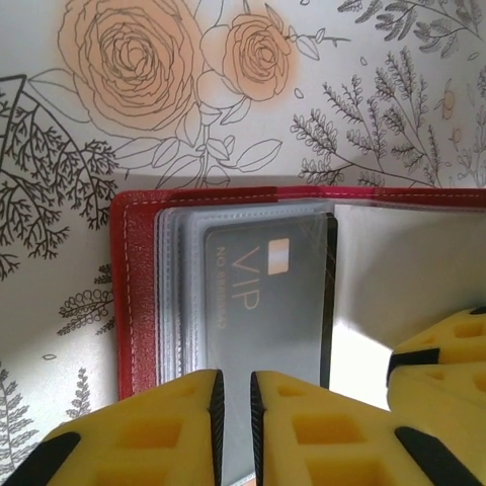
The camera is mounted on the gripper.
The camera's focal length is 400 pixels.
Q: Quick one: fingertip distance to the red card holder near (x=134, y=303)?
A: 37 millimetres
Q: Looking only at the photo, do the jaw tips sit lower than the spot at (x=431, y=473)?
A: no
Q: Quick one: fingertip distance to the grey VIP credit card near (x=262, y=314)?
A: 35 millimetres
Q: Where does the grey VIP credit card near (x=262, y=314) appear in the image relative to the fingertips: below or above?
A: above
